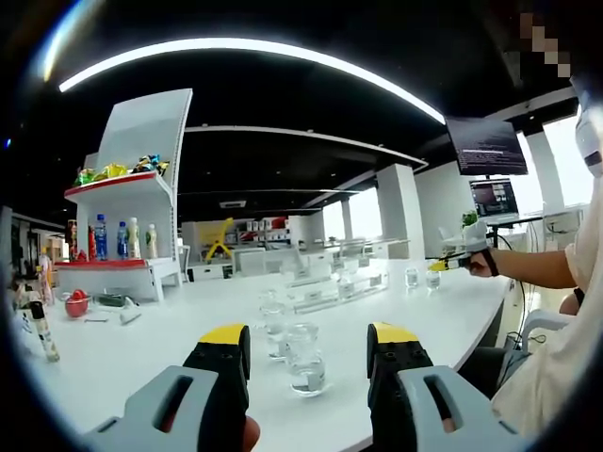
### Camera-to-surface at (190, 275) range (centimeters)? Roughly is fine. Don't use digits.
Two hundred fifteen centimetres.

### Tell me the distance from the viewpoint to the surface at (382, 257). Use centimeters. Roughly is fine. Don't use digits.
Three hundred thirty-seven centimetres.

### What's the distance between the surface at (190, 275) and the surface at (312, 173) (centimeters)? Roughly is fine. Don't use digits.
Three hundred seventy-three centimetres.

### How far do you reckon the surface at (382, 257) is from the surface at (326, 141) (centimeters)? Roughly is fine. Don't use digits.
Two hundred thirty-nine centimetres.

